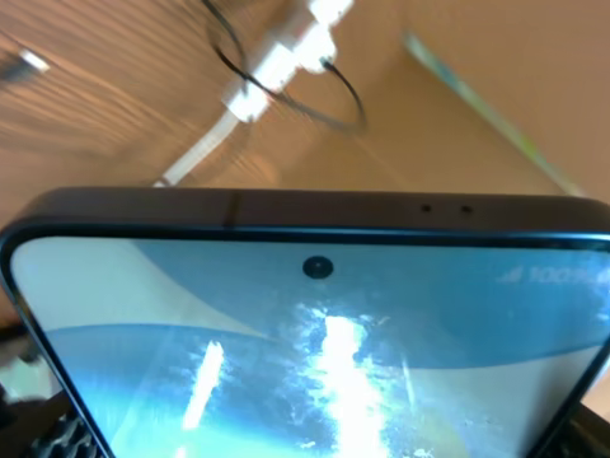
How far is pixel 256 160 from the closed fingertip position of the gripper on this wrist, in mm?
682

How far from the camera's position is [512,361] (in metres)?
0.058

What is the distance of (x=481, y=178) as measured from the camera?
861 millimetres

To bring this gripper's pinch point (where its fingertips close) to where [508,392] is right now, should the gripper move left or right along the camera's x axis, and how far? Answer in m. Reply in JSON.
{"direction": "right", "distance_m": 0.032}

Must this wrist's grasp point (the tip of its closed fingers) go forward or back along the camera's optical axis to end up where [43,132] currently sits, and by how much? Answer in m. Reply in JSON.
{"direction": "forward", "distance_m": 0.259}

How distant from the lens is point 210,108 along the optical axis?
1.691ft

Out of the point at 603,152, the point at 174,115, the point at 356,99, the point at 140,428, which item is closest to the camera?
the point at 140,428

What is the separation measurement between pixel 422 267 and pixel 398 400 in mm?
25

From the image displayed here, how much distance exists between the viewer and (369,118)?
915 mm

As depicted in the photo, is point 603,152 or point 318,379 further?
point 603,152

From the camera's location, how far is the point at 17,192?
0.383m

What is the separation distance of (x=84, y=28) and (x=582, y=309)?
365 mm

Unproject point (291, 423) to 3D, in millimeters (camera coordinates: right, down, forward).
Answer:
(-2, 32, 67)

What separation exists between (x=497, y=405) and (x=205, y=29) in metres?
0.427

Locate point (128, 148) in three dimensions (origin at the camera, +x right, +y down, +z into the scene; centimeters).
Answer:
(-19.6, -9.0, 45.7)

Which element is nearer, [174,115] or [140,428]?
[140,428]

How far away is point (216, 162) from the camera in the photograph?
2.111 feet

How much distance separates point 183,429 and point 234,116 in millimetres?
548

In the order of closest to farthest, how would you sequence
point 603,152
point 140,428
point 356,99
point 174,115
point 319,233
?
point 319,233, point 140,428, point 174,115, point 603,152, point 356,99

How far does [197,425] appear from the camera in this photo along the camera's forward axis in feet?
0.224

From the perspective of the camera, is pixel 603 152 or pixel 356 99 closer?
pixel 603 152

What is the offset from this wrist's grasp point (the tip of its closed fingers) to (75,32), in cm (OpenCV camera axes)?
(-17.0, -18.1, 21.1)

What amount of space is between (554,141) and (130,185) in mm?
694

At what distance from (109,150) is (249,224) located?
445 mm

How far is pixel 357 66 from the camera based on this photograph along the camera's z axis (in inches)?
30.37

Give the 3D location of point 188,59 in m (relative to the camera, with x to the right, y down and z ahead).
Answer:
(-0.118, -0.173, 0.419)

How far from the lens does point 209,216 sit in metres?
0.050
